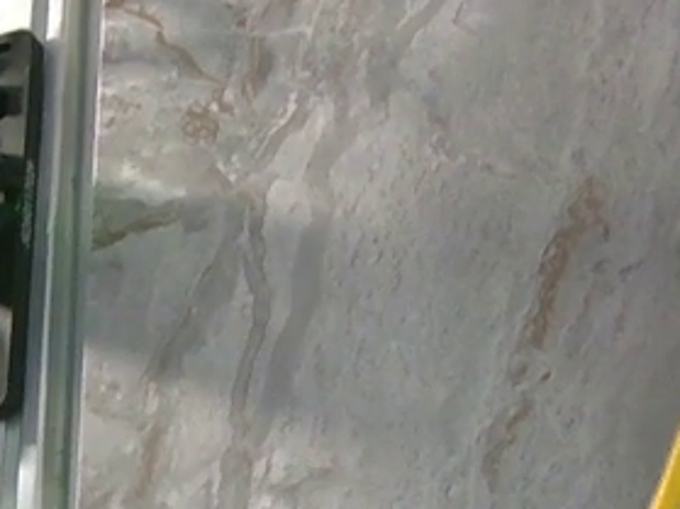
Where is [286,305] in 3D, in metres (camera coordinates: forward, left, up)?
(0.387, 0.021, -0.021)

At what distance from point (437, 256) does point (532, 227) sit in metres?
0.04

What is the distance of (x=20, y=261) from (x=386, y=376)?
0.18 meters

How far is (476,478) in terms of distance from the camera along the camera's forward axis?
332mm

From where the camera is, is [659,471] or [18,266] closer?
[659,471]

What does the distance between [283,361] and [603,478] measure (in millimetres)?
132

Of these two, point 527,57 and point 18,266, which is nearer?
point 527,57

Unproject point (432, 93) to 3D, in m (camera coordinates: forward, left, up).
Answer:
(0.406, -0.040, 0.068)

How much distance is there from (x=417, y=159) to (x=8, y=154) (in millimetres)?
197

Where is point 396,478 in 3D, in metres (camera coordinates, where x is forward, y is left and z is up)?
(0.341, -0.021, -0.082)

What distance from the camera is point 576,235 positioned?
0.36 m

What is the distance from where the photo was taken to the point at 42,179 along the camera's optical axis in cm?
45.9

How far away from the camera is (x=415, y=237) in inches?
14.96

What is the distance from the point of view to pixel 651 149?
362mm

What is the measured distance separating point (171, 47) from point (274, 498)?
8.91 inches

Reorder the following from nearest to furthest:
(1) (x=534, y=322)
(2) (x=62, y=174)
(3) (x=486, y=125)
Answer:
(1) (x=534, y=322) < (3) (x=486, y=125) < (2) (x=62, y=174)

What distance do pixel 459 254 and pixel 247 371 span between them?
0.10 meters

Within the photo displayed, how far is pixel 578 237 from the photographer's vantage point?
0.36m

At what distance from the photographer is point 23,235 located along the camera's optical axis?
0.44 m

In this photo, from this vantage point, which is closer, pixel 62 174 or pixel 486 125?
pixel 486 125

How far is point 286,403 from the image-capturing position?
0.37 metres

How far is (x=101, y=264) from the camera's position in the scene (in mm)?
426

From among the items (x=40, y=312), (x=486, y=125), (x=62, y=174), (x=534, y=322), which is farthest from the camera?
(x=62, y=174)
